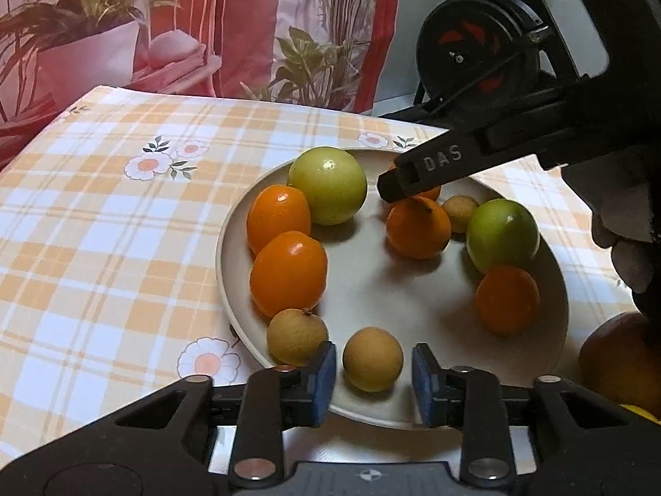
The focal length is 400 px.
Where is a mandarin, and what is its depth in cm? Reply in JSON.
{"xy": [290, 270], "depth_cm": 17.6}
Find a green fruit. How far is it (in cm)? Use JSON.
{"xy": [328, 174], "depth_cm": 21.9}
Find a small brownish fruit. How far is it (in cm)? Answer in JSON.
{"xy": [373, 357], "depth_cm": 15.4}
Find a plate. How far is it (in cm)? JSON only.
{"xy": [417, 299], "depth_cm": 22.0}
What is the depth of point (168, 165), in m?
0.27
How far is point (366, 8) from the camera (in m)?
0.73
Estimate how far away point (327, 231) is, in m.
0.24
